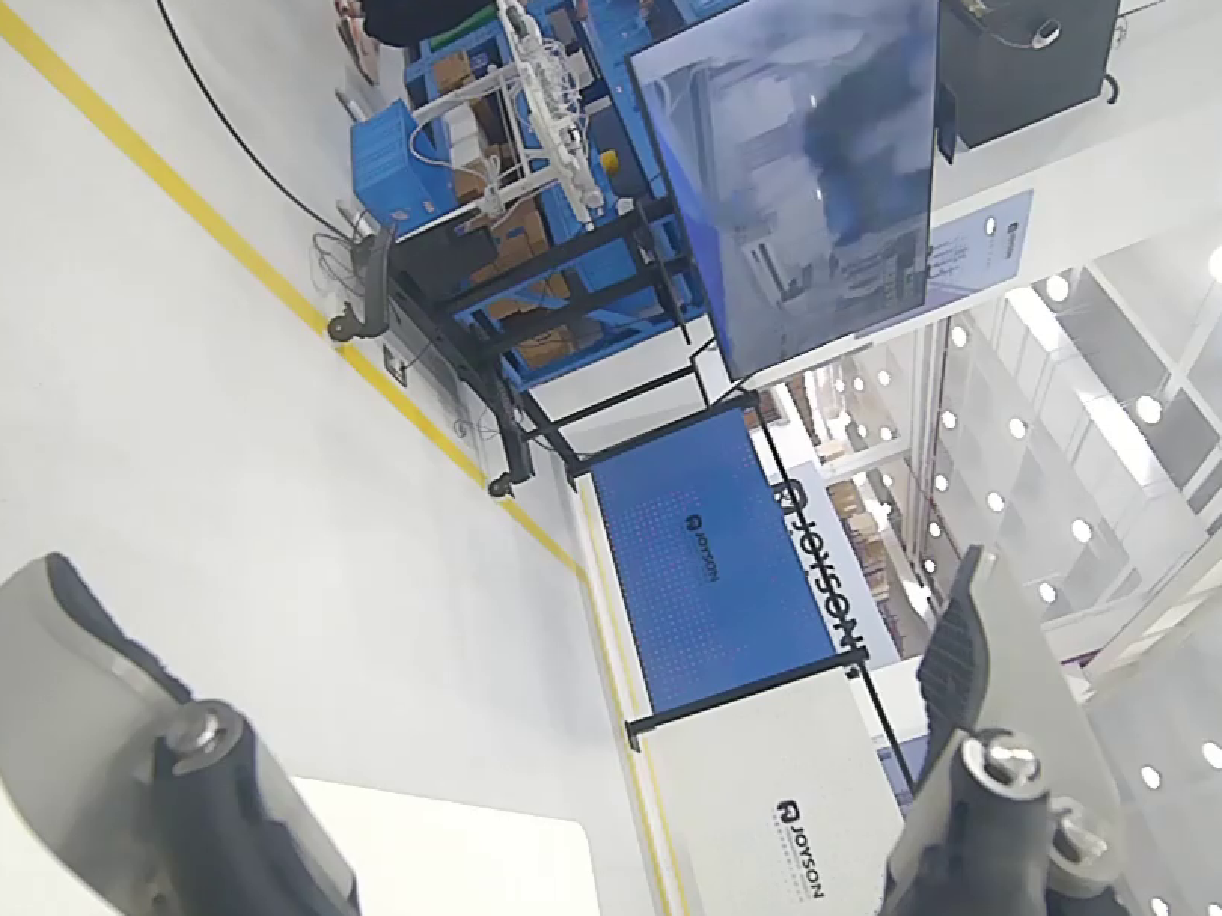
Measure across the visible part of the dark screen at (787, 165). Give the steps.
Actual span ~ 79.6 cm
Endpoints: (676, 201), (933, 119)
Apparent span = sqrt((933 - 676)**2 + (201 - 119)**2) = 270 px
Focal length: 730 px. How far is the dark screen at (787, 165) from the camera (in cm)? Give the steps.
Distance = focal length * actual span / apparent span = 730 * 79.6 / 270 = 215.2 cm
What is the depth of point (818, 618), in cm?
330.5
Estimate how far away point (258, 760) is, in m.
0.08
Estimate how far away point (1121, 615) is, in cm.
542.8
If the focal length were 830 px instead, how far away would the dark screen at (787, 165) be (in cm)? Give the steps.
Distance = focal length * actual span / apparent span = 830 * 79.6 / 270 = 244.7 cm
